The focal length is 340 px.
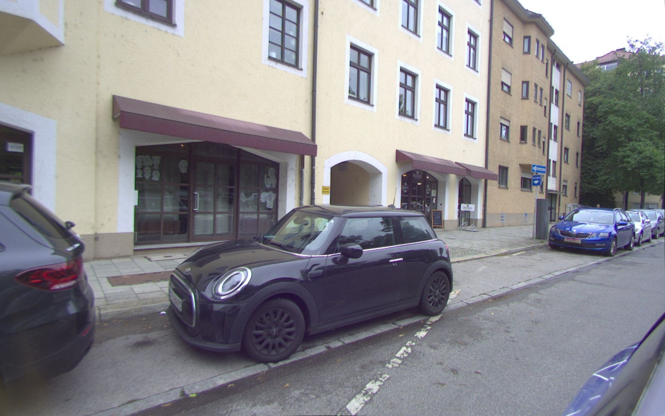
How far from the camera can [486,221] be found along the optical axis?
18708 mm

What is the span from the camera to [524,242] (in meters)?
12.4

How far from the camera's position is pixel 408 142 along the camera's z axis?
1398 centimetres

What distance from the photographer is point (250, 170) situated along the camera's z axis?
10.1 meters

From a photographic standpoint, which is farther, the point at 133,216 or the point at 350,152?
the point at 350,152

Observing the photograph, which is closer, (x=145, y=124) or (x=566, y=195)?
(x=145, y=124)

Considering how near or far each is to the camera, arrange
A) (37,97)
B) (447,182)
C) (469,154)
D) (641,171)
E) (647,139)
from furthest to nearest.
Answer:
(641,171)
(647,139)
(469,154)
(447,182)
(37,97)

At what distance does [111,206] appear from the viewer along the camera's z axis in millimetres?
7135

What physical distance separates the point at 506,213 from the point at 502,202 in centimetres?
87

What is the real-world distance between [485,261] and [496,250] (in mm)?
2008

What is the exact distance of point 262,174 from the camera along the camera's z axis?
10.3 meters

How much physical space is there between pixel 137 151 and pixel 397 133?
9.13 m

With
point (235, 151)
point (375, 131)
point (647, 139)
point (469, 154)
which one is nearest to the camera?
point (235, 151)

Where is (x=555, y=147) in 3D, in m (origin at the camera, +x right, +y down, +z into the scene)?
(17.97, -4.33, 27.17)

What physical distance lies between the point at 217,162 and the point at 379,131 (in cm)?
625

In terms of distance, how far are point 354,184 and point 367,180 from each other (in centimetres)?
75

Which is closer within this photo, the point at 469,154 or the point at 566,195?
the point at 469,154

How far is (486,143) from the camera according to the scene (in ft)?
61.2

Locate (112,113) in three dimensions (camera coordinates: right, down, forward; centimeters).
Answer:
(-444, -180, 708)

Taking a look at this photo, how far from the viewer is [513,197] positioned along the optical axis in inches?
842

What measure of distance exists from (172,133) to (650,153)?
32.6 m

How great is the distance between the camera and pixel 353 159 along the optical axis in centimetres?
1230

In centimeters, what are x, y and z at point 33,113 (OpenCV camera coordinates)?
(-530, -158, 620)
